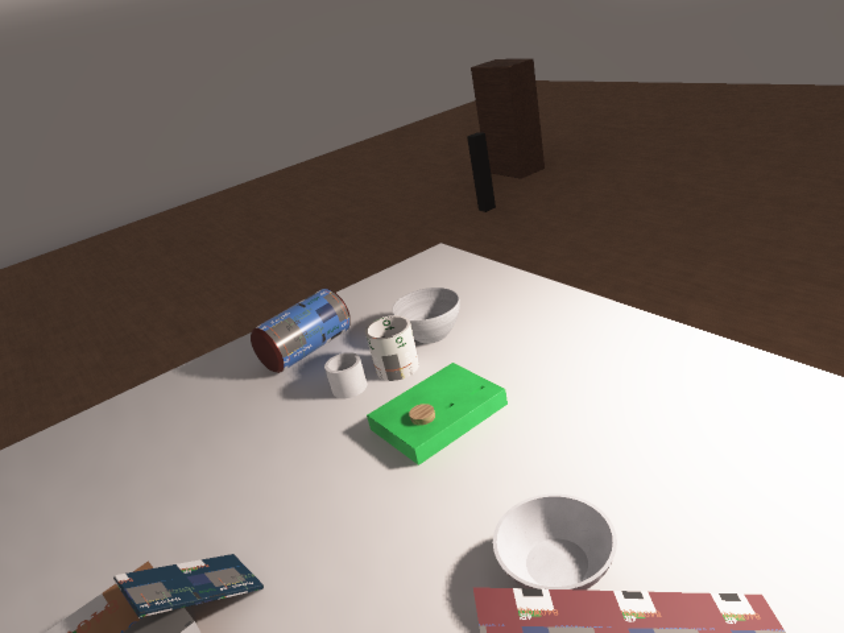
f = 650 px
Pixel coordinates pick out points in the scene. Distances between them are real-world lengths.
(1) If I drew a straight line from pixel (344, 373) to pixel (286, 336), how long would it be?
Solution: 11.4 cm.
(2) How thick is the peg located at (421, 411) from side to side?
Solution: 2.6 cm.
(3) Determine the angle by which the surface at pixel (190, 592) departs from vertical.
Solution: 57 degrees.
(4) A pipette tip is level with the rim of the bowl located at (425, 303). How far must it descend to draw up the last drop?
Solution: 4.3 cm.
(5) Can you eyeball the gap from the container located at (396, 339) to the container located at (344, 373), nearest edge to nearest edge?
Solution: 1.5 cm.
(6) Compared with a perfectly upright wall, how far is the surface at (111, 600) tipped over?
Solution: 90 degrees.
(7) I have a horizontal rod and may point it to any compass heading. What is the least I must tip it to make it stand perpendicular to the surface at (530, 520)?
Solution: 33 degrees.
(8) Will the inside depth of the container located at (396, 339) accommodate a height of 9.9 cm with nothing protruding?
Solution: No.
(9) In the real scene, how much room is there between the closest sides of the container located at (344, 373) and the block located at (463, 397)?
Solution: 6.7 cm.
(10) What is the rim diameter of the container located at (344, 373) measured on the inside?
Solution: 3.4 cm.
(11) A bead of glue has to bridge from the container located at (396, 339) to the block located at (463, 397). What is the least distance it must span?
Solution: 4.7 cm.
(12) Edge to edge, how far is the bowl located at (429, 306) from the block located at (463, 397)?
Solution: 6.8 cm.
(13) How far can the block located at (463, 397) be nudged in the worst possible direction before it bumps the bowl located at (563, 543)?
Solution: 13.2 cm.
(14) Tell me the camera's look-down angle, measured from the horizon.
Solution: 28 degrees.
